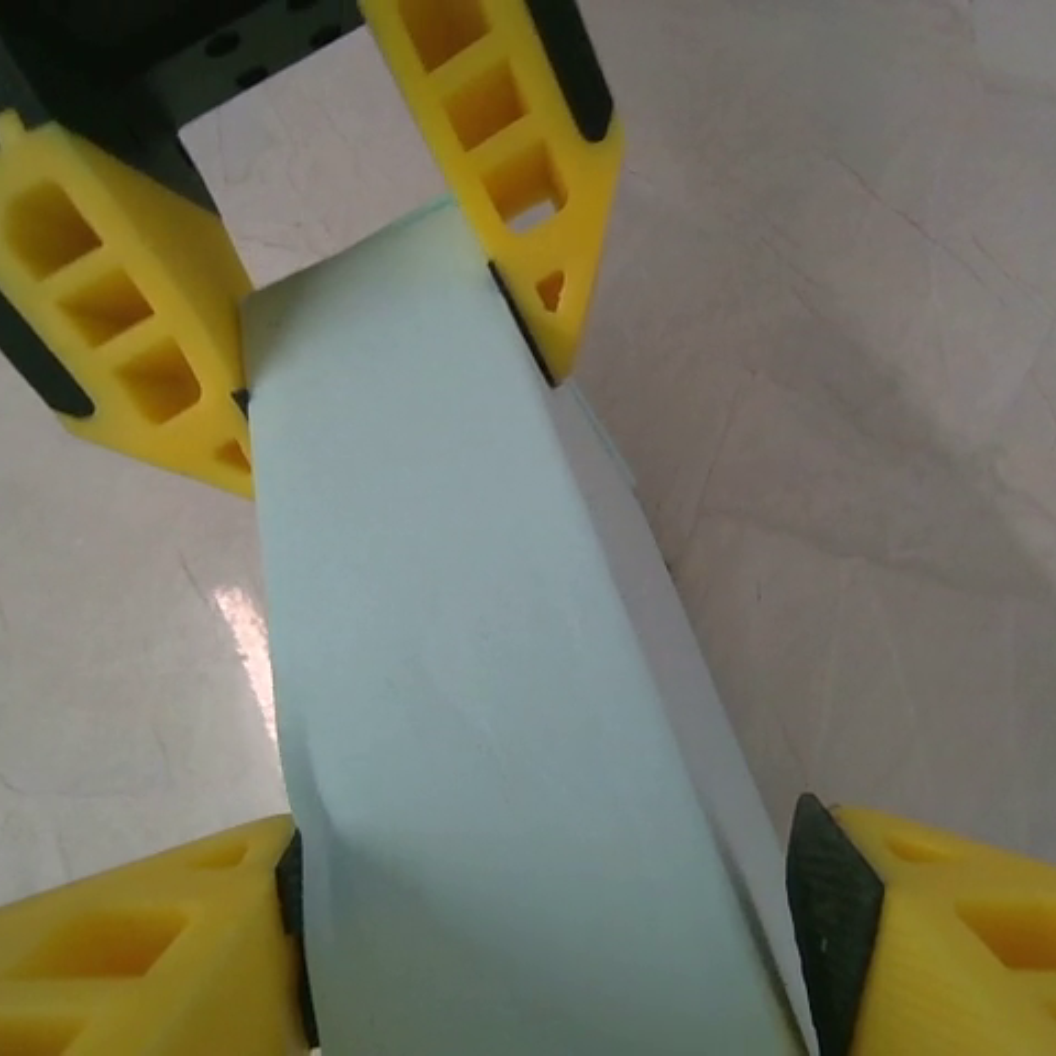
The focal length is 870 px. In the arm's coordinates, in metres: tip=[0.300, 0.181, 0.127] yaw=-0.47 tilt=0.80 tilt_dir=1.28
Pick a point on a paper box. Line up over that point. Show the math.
Paper box: pixel (460, 705)
Spot straight below the gripper: (571, 856)
Offset right in the picture ≈ -0.010 m
Offset up in the picture ≈ 0.016 m
Picture right, in the arm's axes = (cos(yaw), sin(yaw)) = (cos(-0.47), sin(-0.47)) = (0.892, -0.453)
Picture up, in the arm's axes = (-sin(yaw), cos(yaw)) = (0.453, 0.892)
Move = offset right · picture right + offset up · picture up = -0.010 · (0.892, -0.453) + 0.016 · (0.453, 0.892) = (-0.002, 0.019) m
Goal = tip + move = (0.300, 0.181) + (-0.002, 0.019) = (0.298, 0.200) m
Length of the move = √((-0.002)² + 0.019²) = 0.019 m
Lined up before the move (within 0.02 m)? 0.019 < 0.02, so yes
